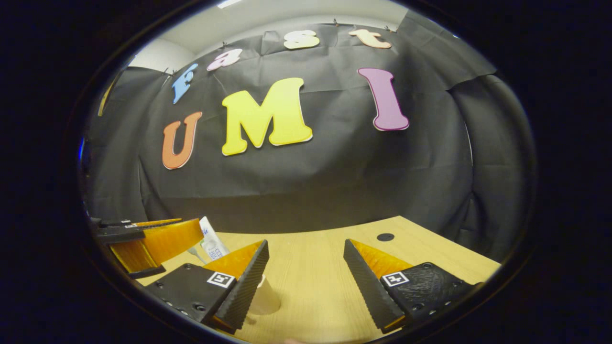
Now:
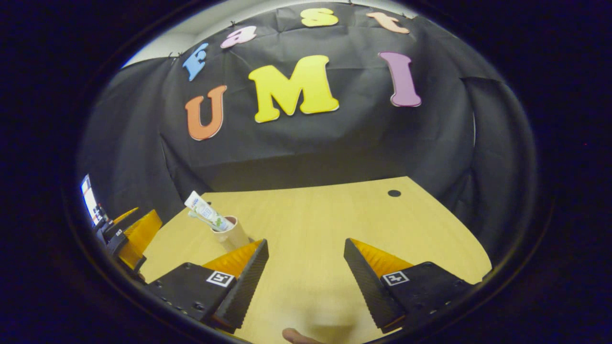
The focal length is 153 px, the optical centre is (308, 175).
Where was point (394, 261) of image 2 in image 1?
on the gripper
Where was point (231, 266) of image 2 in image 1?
on the gripper
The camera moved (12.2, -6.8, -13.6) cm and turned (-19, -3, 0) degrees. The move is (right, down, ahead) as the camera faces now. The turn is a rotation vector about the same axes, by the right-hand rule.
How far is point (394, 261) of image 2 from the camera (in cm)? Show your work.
Match in image 1: it moves with the camera, so can't triangulate
Depth by eye ≈ 8.3 cm
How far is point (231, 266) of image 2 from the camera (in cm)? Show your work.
Match in image 1: it moves with the camera, so can't triangulate
Depth by eye ≈ 8.1 cm
